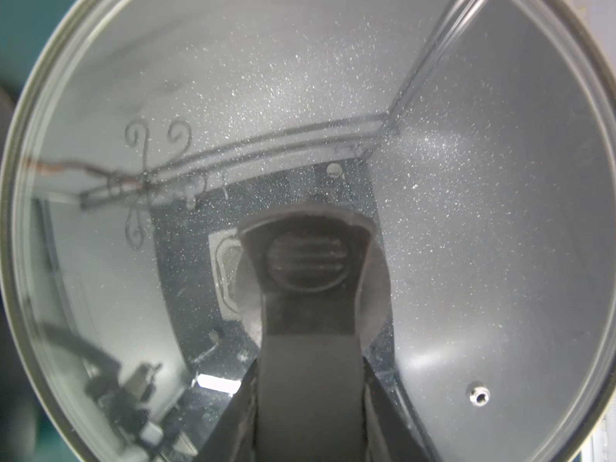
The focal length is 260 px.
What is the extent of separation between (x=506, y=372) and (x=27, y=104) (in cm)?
26.0

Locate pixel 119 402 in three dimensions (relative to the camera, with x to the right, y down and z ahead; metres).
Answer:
(-0.099, 0.083, 0.133)

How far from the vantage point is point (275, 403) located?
7.3 cm

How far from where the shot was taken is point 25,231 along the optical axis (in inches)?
4.81

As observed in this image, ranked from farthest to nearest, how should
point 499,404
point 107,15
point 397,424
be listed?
point 499,404 → point 107,15 → point 397,424

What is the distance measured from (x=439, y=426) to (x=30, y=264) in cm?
22.7

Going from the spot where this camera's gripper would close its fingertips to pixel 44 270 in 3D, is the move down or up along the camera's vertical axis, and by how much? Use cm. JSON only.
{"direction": "up", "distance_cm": 3.1}

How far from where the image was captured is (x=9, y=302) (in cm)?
11.5

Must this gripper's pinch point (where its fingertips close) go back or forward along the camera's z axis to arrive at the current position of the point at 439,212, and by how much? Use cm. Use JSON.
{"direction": "forward", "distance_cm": 6.3}

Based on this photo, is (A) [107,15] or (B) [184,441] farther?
(B) [184,441]

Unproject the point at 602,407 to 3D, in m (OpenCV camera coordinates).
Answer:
(0.132, 0.074, 0.120)

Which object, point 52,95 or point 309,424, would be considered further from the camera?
point 52,95

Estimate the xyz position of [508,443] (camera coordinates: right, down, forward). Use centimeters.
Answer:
(10.0, 10.0, 13.4)

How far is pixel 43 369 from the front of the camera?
0.389ft

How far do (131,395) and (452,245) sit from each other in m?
0.197

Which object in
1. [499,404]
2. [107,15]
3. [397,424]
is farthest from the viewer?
[499,404]

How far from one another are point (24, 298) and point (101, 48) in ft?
0.381

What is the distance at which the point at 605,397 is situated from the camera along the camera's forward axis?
0.120 m

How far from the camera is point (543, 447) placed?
127 mm

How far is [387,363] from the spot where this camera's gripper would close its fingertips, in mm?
84

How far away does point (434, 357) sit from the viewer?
0.153m

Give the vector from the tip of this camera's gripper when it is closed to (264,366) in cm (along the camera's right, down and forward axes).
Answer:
(-1.1, -1.3, -2.0)

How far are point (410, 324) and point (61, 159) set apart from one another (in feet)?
0.682

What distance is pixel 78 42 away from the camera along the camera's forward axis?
0.112m

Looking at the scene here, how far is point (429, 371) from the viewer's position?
153 mm
